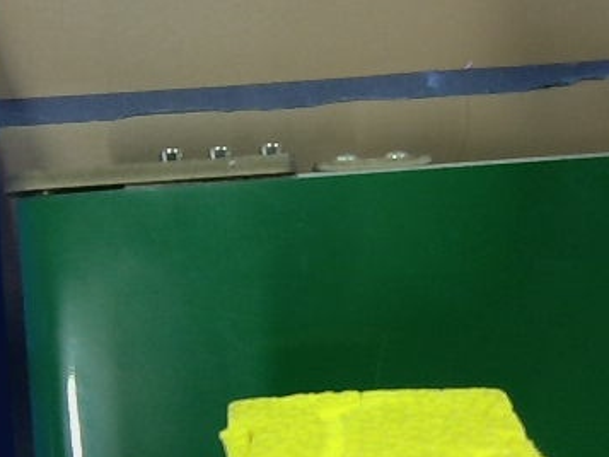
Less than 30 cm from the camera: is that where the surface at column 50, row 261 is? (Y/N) Y.
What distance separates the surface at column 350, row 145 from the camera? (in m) Approximately 0.292 m.
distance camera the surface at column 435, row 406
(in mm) Approximately 152 mm.
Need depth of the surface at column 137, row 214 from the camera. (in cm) Approximately 21.8 cm.
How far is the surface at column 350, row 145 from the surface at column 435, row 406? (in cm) Approximately 15.4 cm.
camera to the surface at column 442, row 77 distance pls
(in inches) Approximately 11.6 in.
